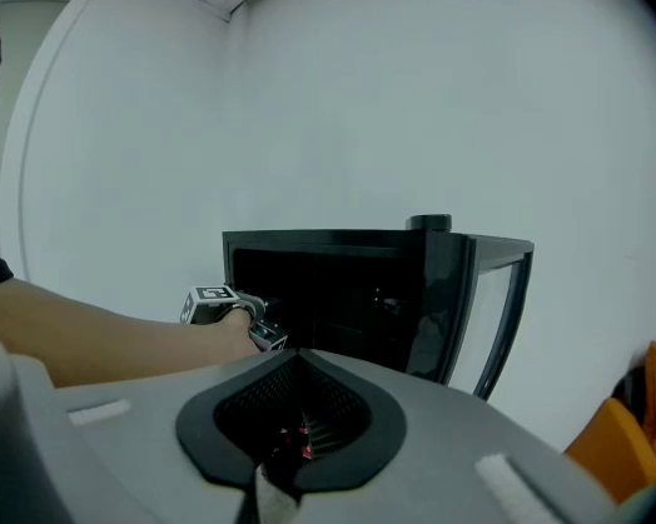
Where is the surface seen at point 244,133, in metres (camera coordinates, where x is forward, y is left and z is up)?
(0.783, 0.399, 0.654)

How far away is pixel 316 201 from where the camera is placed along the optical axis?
27.21 inches

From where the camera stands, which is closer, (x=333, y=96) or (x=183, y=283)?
(x=333, y=96)

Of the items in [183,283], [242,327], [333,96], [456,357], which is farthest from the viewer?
[183,283]

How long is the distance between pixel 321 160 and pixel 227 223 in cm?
61.6

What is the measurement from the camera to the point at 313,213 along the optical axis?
0.703m

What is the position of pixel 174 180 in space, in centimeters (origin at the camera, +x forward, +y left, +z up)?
(68.8, 72.0, 39.8)

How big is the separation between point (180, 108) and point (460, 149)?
122.3cm

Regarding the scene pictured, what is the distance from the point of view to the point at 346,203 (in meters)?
0.642

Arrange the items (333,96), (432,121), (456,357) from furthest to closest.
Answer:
(333,96)
(432,121)
(456,357)

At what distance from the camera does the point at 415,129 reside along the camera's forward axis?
1.630ft

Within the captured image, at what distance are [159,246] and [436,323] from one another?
1005mm

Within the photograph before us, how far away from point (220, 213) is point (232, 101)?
0.652 meters

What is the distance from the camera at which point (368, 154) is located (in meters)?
0.577

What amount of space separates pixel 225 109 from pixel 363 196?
96.7 cm

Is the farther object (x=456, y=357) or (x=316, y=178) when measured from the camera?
(x=316, y=178)

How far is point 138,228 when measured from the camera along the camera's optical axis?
57.1 centimetres

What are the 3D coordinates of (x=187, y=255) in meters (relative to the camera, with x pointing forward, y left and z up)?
(0.786, 0.695, 0.033)

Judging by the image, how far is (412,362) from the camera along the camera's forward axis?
7.19 inches

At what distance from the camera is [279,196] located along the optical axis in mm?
758

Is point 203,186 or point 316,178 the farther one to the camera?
point 203,186

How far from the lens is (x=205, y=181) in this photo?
83.3 cm

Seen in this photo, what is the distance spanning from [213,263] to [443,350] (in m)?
1.059
